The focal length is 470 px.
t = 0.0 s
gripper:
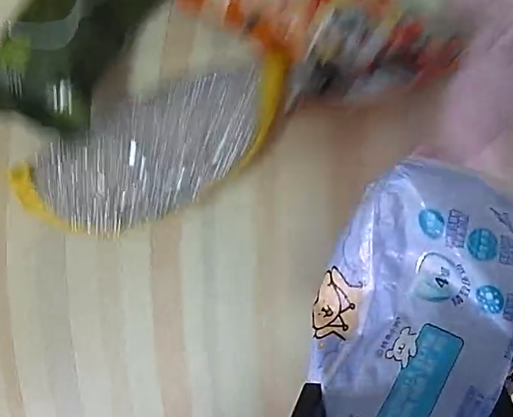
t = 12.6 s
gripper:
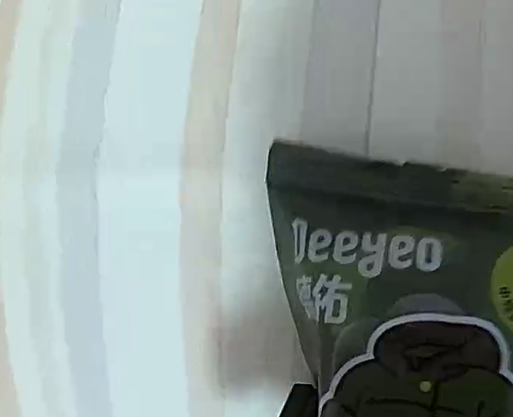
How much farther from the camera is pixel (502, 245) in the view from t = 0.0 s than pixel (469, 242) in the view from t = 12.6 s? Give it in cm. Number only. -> 2.2
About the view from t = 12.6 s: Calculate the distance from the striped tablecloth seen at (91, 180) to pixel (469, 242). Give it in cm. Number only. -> 9.2
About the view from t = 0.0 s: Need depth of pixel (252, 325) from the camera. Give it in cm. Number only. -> 24.6
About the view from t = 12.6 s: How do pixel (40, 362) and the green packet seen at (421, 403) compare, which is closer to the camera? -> green packet seen at (421, 403)
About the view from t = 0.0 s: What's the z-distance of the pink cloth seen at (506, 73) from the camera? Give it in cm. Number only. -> 20.6
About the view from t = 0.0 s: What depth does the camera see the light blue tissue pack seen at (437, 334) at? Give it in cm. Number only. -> 9.6
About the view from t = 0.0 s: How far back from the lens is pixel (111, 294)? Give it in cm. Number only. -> 25.3
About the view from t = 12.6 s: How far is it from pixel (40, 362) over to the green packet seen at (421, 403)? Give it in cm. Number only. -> 10.8
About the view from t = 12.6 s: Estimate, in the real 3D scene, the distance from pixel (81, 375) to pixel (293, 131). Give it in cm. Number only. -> 8.7
